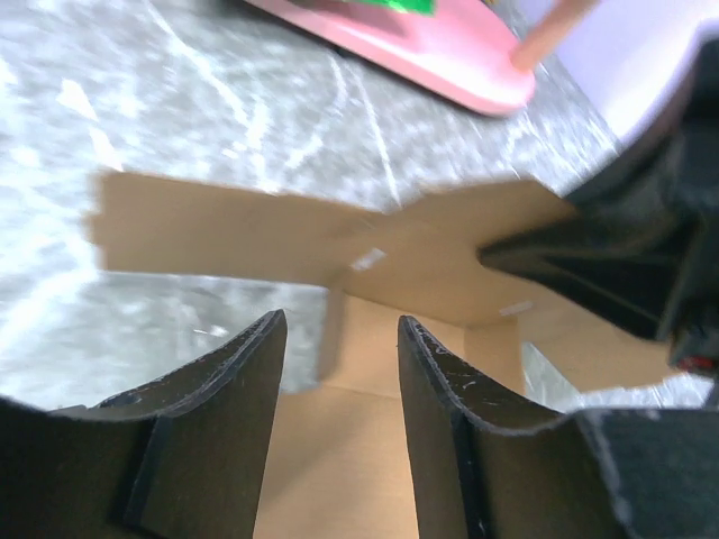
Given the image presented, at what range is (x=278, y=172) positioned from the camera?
0.300 m

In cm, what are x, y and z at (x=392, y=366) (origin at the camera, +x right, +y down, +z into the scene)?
(2.2, 5.9, 27.3)

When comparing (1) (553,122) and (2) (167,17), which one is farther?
(1) (553,122)

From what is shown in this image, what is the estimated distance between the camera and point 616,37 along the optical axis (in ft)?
1.910

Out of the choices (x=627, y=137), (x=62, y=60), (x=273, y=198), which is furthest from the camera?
(x=627, y=137)

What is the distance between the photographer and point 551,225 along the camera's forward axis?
162 mm

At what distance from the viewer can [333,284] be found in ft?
0.887

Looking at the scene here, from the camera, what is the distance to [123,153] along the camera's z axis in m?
0.255

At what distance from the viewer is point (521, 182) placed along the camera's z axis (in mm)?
145

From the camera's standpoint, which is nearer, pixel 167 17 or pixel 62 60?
pixel 62 60

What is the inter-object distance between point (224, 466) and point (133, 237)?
141mm

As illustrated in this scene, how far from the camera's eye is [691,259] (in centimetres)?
10.8

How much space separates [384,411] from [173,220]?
0.158 metres

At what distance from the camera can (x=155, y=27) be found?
0.306 metres

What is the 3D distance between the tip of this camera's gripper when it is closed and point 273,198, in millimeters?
60

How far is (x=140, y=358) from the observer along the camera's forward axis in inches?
8.40

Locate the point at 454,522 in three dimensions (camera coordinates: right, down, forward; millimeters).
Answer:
(16, 41, 72)

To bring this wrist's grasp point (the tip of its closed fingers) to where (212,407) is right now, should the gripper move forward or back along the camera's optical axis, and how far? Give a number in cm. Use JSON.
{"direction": "back", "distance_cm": 7.0}

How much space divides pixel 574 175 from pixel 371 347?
350 millimetres

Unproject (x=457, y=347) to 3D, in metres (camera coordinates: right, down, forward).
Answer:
(0.069, 0.052, 0.304)

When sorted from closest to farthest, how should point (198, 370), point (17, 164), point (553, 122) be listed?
point (198, 370)
point (17, 164)
point (553, 122)

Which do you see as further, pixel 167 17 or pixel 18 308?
pixel 167 17

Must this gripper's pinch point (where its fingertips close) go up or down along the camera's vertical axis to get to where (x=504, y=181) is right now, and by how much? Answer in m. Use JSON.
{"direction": "up", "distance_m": 0.048}

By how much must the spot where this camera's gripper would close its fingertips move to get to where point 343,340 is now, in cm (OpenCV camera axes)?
(-0.3, 2.4, 11.7)

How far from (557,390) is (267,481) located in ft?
0.749

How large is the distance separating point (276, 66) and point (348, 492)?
305 mm

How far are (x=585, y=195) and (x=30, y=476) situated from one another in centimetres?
15.8
